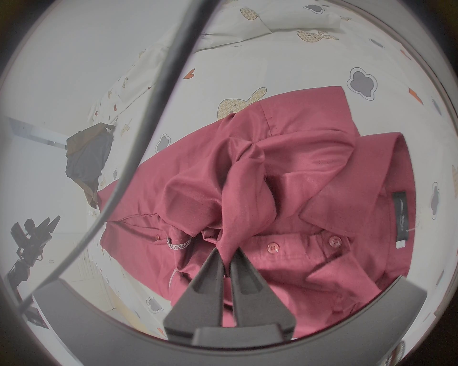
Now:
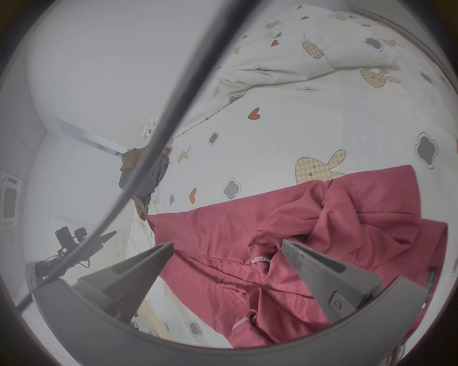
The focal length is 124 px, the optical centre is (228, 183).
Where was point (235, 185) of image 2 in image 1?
[166, 139]
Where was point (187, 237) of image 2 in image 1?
[126, 203]
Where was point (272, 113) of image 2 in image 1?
[204, 71]
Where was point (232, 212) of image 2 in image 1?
[158, 161]
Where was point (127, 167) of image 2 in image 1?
[72, 152]
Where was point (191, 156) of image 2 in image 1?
[132, 126]
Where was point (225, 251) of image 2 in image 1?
[155, 204]
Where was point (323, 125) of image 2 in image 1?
[248, 71]
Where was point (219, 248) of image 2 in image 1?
[150, 202]
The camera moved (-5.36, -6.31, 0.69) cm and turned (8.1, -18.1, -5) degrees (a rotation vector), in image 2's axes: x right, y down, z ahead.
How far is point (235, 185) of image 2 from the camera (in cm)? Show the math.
Match in image 1: (166, 139)
Lens distortion: too large to triangulate
Depth ~ 25.1 cm
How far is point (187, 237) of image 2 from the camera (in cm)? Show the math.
Match in image 1: (126, 203)
Lens distortion: too large to triangulate
Depth ~ 26.7 cm
